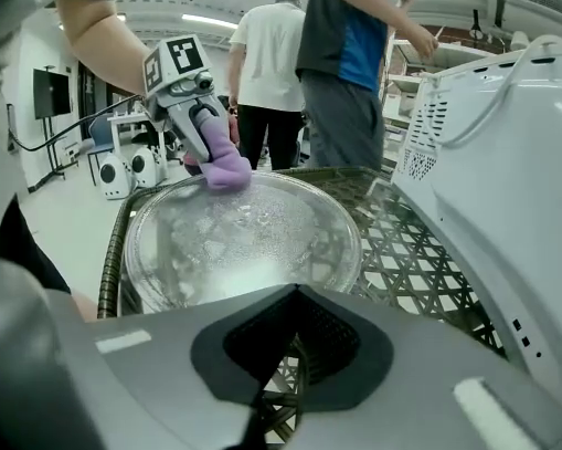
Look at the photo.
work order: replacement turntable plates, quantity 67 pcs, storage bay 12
Question: When you look at this photo, can you tell me which of the two, pixel 306,213 or pixel 373,273, is positioned farther away from the camera that took it?
Answer: pixel 306,213

Question: Estimate the distance from the camera to pixel 330,220. Use centimetres.
Answer: 21.8 cm

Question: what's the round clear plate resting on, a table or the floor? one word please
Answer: table

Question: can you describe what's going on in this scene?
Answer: a hand-held gripper with black and white square markers is pressing something soft and purple against a round clear plate on a woven-patterned surface. a white appliance-like casing with vent holes stands on the right, and another gripper is in the foreground. behind them, people are standing in a bright room with shelves and a screen on a stand.

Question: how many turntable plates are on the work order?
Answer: 67 pcs

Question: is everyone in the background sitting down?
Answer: no, the people in the background are standing.

Question: What's the distance between the cloth seen at 222,166 and pixel 373,273 (centimetres)?
Answer: 24.0 cm

Question: From this vantage point, how far off is the plate seen at 241,236 (centimetres)?
Answer: 18.7 cm

